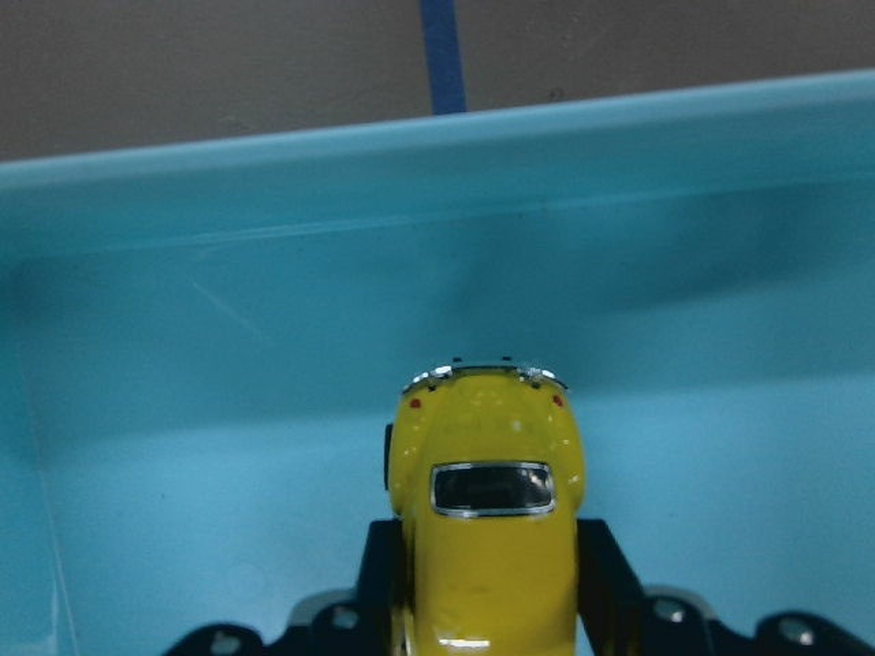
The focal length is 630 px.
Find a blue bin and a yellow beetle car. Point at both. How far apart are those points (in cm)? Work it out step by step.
Blue bin: at (223, 308), depth ≈ 19.5 cm
Yellow beetle car: at (484, 451), depth ≈ 13.3 cm
Gap in the image plane ≈ 8.3 cm
Depth gap = 19.5 − 13.3 = 6.2 cm
Total distance = √(gap in the image plane² + depth gap²) = √(8.3² + 6.2²) = 10.4 cm
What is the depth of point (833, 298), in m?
0.188
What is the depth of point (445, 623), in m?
0.125
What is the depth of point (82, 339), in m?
0.199
